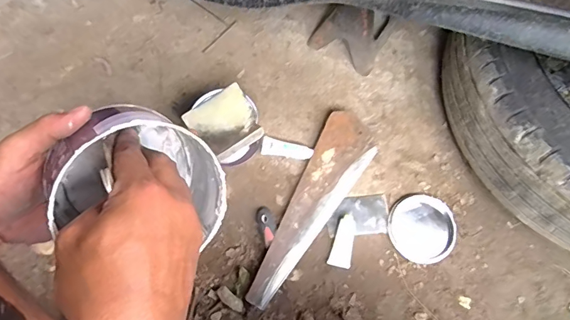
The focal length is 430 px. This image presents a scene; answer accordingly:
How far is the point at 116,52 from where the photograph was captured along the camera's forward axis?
94.9 centimetres

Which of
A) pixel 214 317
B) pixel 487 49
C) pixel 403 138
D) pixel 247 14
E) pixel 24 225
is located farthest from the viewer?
pixel 247 14

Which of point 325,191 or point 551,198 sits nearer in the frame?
point 551,198

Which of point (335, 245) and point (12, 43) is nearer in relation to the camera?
point (335, 245)

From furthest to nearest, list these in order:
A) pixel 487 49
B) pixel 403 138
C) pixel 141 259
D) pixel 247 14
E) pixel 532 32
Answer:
pixel 247 14, pixel 403 138, pixel 487 49, pixel 532 32, pixel 141 259

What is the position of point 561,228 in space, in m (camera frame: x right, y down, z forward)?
(0.439, 0.108, 0.685)

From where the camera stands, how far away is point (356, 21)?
0.844m

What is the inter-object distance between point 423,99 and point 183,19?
55.3 cm

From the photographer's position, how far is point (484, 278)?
77.0cm

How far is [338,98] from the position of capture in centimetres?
87.8

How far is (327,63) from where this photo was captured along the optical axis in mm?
915

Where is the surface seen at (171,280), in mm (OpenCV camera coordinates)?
(-69, 73, 261)

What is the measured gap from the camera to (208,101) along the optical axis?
780mm

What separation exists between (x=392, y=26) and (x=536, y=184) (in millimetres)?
465

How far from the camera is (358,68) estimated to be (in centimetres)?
90.0

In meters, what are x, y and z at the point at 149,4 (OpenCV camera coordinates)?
(-0.309, -0.355, 0.983)

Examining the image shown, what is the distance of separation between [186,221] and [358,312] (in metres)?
0.553

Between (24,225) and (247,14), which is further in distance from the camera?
(247,14)

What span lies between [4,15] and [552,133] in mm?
1142

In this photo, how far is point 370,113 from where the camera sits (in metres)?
0.871

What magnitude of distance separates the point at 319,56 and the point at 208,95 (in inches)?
10.72

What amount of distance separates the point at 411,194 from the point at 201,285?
1.391 feet

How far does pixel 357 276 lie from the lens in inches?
29.77
